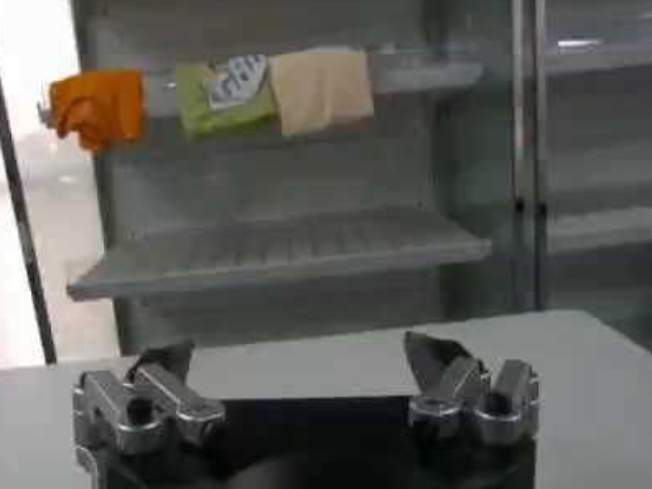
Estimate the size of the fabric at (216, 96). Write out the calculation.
Physical size ≈ 17.9 cm
Opposite edges: (180, 103), (269, 86)
Size in the image = √((269 - 180)² + (103 - 86)²) = 91 px
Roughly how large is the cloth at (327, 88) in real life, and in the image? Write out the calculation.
Physical size ≈ 19.0 cm
Opposite edges: (275, 97), (369, 81)
Size in the image = √((369 - 275)² + (97 - 81)²) = 95 px
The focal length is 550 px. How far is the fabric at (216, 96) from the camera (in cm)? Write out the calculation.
Distance = focal length · physical size / size in the image = 550 · 17.9 / 91 = 108.2 cm
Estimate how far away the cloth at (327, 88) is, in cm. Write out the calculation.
Distance = focal length · physical size / size in the image = 550 · 19.0 / 95 = 110.0 cm
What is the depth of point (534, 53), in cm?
95.3
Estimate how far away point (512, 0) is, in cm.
93.9
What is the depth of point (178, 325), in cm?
155.5
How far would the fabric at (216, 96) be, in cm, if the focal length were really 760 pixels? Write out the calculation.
Distance = focal length · physical size / size in the image = 760 · 17.9 / 91 = 149.5 cm
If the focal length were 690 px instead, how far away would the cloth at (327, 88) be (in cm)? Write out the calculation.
Distance = focal length · physical size / size in the image = 690 · 19.0 / 95 = 138.0 cm
